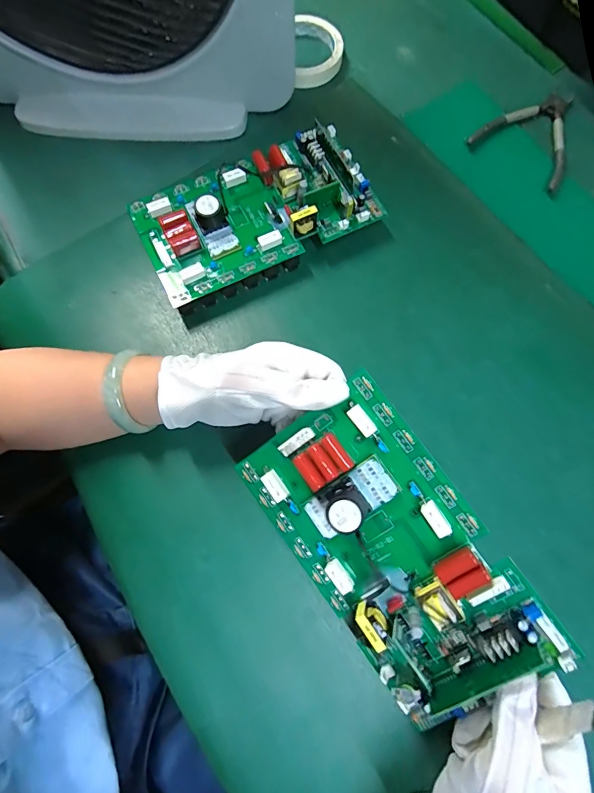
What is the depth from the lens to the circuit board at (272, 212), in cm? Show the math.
Edges: (154, 270), (358, 162)
True size across the line of sight ~ 23.4 cm
Size in the image = sqrt((358 - 154)**2 + (270 - 162)**2) = 231 px
Focal length ~ 390 px
Depth = focal length * true size / size in the image = 390 * 23.4 / 231 = 39.5 cm
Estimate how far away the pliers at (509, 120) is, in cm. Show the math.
Edges: (465, 144), (565, 144)
True size across the line of sight ~ 11.6 cm
Size in the image = 565 - 465 = 100 px
Depth = focal length * true size / size in the image = 390 * 11.6 / 100 = 45.2 cm
